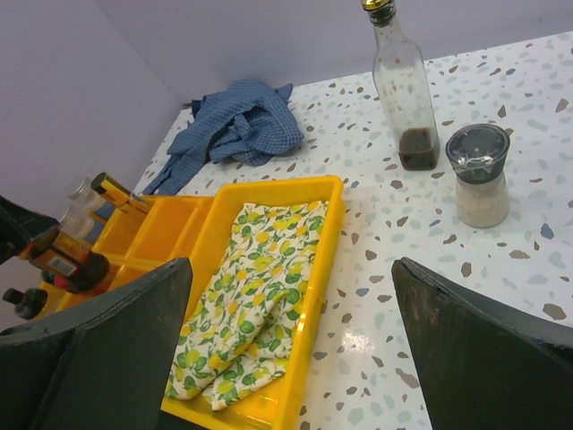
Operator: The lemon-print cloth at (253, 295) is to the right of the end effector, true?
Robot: No
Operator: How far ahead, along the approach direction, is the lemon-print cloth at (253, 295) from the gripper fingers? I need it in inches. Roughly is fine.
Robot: 6in
